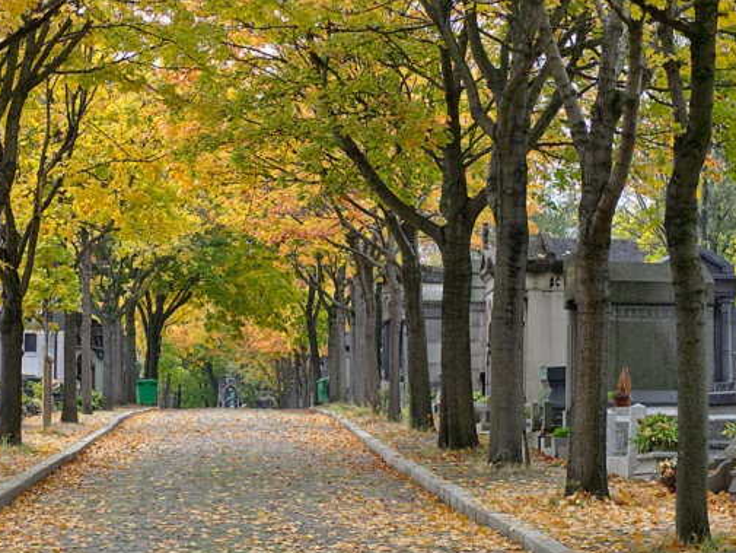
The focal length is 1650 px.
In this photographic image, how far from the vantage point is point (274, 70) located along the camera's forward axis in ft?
87.5

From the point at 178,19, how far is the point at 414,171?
887cm

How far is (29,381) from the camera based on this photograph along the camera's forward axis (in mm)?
58123

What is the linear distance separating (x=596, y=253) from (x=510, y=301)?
16.8 feet

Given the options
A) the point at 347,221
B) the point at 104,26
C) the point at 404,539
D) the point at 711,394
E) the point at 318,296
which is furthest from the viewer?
the point at 318,296

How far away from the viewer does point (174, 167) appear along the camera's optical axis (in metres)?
30.3

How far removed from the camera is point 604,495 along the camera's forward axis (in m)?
16.6

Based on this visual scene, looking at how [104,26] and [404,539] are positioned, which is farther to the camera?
[104,26]

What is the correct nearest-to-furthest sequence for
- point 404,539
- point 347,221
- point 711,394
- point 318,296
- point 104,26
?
point 404,539 → point 104,26 → point 711,394 → point 347,221 → point 318,296

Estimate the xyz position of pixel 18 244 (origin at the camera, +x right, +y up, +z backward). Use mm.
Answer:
(-6154, 563, -28755)

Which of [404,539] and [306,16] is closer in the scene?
[404,539]

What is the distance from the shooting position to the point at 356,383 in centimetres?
5183

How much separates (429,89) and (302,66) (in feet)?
7.64

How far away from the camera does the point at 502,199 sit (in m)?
21.4

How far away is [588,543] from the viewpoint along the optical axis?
1304 centimetres

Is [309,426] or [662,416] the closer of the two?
[662,416]

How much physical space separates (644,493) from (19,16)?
8403mm

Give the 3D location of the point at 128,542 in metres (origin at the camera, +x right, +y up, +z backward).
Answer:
(-2.10, -2.33, -14.45)

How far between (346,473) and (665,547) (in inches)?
466

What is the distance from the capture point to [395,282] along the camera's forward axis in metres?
38.7

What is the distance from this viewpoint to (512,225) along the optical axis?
69.2ft

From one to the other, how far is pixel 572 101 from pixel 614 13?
989 mm

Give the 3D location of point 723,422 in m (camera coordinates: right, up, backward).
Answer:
(4.80, -1.97, -22.97)
